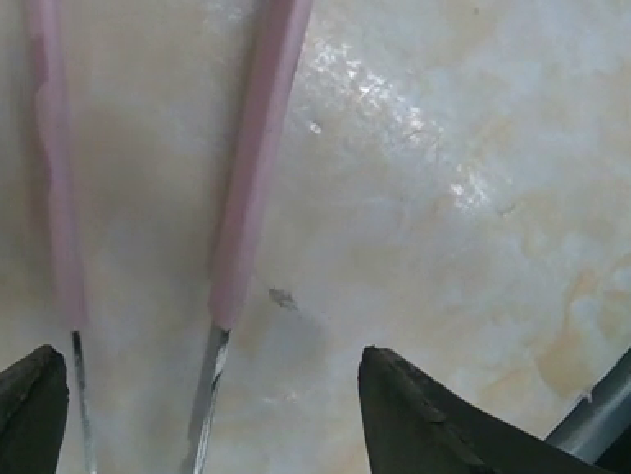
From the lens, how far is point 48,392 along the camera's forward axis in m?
0.13

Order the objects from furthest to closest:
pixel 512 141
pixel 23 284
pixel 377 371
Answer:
pixel 512 141
pixel 23 284
pixel 377 371

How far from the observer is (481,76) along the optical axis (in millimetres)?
175

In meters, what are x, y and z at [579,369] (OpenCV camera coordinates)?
(0.070, 0.036, 0.197)

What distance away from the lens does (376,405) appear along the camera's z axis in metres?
0.14

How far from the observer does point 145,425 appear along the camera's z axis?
0.17m

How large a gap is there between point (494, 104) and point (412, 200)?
0.099ft

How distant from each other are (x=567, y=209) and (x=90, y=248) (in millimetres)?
119

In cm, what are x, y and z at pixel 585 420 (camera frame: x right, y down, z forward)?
(7.3, 5.1, 20.1)

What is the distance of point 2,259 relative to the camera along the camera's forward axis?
0.514ft

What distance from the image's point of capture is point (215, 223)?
0.17 meters

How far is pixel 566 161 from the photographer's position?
0.605ft

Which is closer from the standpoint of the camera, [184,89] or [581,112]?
[184,89]

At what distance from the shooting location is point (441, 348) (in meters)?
0.19

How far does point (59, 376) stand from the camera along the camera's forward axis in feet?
0.45

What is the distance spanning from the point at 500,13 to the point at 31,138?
0.368 ft

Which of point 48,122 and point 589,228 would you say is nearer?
point 48,122

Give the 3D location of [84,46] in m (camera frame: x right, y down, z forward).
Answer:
(-0.051, -0.042, 0.153)

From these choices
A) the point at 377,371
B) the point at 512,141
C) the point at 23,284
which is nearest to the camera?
the point at 377,371

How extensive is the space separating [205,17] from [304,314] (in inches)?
2.89

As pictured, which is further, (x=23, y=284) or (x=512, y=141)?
(x=512, y=141)

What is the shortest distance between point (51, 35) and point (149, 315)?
68mm

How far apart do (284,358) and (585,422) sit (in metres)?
0.09
